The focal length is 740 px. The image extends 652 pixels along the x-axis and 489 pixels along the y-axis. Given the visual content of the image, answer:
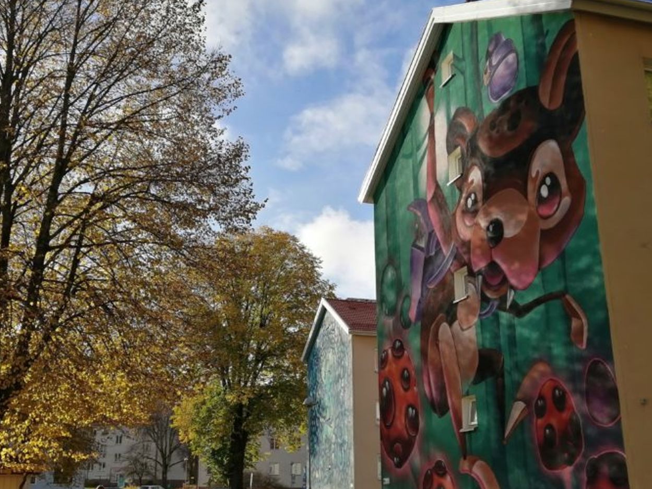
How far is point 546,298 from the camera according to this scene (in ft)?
49.8

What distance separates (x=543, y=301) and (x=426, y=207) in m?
6.58

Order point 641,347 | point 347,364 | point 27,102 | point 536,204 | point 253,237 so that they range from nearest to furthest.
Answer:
point 641,347 < point 536,204 < point 27,102 < point 347,364 < point 253,237

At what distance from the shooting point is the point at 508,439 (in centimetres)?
1608

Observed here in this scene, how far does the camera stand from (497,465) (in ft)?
53.8

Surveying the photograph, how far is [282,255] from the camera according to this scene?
42.9 meters

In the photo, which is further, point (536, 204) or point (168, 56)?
point (168, 56)

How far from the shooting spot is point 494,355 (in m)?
16.9

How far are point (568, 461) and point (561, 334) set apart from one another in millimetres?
2374

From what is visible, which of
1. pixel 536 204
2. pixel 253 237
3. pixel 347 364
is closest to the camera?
pixel 536 204

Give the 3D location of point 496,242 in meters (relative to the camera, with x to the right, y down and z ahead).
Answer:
(3.91, -0.05, 17.17)

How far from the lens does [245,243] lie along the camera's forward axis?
107 feet

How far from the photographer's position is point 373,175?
25279mm

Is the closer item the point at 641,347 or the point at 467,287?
the point at 641,347

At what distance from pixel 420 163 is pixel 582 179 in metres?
7.88

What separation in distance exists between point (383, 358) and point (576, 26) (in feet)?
39.7

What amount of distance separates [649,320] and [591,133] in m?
3.69

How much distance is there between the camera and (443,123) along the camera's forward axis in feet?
67.3

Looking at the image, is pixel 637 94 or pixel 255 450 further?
pixel 255 450

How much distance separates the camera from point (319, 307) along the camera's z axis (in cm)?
4073

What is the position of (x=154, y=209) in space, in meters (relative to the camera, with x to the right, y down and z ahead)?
(-4.33, -0.88, 18.40)

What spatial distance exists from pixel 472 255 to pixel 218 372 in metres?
15.0

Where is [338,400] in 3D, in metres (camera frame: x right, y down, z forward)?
(0.59, 7.57, 36.00)
